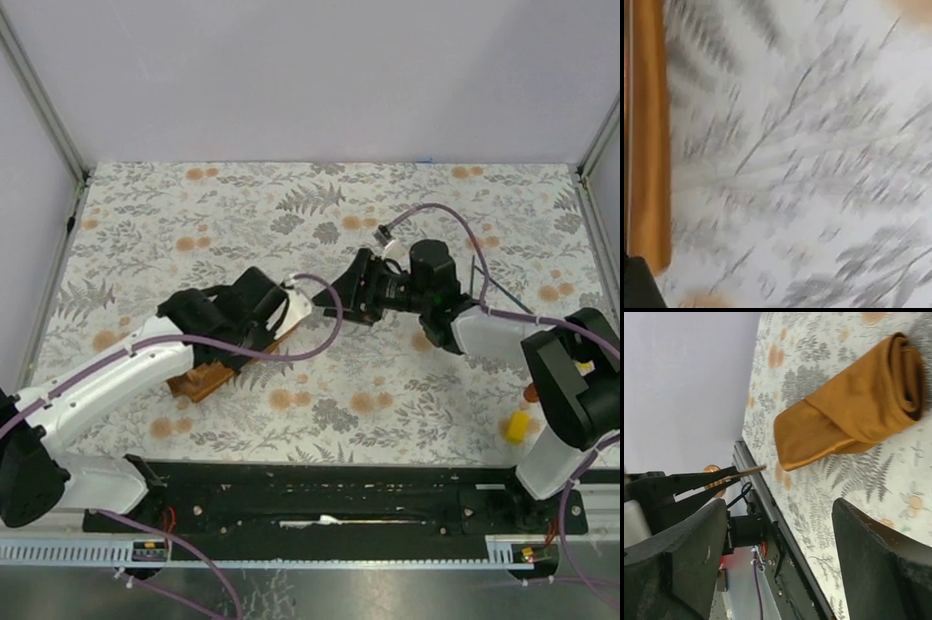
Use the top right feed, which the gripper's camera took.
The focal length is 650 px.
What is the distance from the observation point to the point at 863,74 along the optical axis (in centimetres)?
23.7

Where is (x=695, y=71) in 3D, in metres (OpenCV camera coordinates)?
(-0.031, -0.031, 0.243)

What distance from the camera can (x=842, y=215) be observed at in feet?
0.864

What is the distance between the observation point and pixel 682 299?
295mm

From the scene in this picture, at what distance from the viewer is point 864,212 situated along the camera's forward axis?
0.262m

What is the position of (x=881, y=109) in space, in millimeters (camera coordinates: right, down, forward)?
(34, -15, 242)

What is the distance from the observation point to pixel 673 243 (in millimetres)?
281

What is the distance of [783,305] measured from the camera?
288 mm

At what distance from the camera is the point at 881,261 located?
0.891 ft

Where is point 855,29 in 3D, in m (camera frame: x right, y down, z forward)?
(0.024, -0.041, 0.230)

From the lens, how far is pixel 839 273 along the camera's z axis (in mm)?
277

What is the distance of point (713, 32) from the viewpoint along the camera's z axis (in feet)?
0.773

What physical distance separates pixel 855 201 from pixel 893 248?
0.025 meters
